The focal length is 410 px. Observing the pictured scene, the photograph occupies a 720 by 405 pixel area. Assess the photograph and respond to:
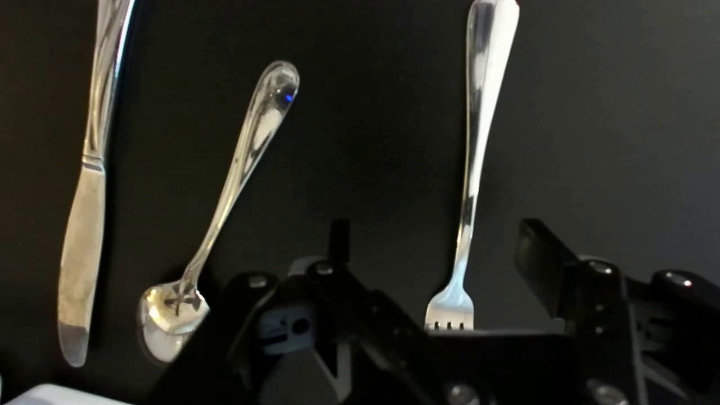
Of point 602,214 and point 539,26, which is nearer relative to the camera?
point 539,26

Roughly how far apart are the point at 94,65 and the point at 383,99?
0.128 meters

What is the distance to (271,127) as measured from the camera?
189 millimetres

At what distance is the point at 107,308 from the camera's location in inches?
8.45

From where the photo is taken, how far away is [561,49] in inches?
7.16

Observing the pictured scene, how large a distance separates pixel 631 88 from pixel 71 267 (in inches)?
10.97

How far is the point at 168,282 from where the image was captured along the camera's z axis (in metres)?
0.211

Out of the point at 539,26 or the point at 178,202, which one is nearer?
the point at 539,26

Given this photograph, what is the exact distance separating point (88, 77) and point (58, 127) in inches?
1.12

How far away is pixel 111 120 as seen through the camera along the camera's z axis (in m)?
0.188

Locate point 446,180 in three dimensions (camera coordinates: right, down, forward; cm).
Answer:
(4.0, -1.1, 19.7)

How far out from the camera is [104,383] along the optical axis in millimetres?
226

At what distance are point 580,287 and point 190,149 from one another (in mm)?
169

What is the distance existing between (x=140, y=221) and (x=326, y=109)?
10.7 centimetres

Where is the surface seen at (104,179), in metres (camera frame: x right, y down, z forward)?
(-0.121, -0.012, 0.194)

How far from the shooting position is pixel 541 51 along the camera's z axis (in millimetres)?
182

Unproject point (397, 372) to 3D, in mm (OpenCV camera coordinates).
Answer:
(7, 31, 76)

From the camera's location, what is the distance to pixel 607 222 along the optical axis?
0.662 feet

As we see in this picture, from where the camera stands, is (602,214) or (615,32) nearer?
(615,32)

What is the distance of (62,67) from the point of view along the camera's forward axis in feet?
0.603

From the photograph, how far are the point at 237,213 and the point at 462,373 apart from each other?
15.2cm
